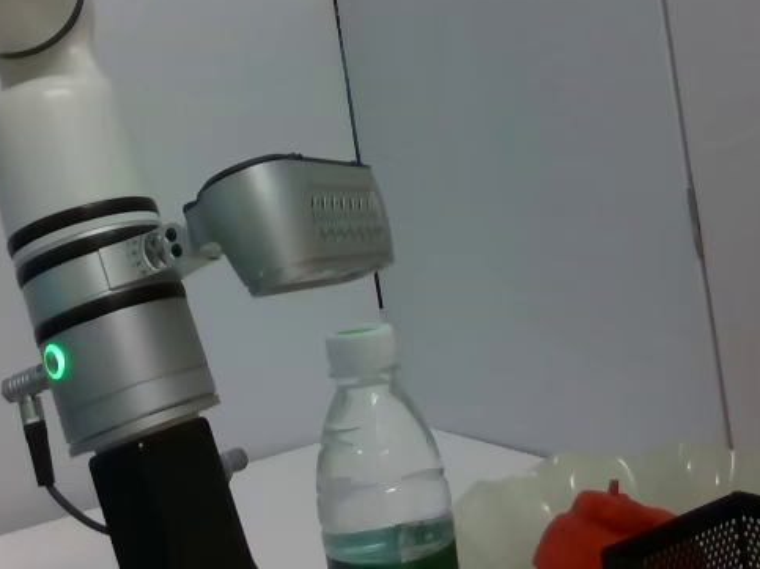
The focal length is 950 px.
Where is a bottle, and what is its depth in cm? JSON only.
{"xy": [381, 481], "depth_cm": 41.3}
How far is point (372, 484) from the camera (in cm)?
41.3
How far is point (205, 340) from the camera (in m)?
0.908
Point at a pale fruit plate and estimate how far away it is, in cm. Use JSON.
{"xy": [504, 514], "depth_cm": 55.9}
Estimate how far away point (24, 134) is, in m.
0.350
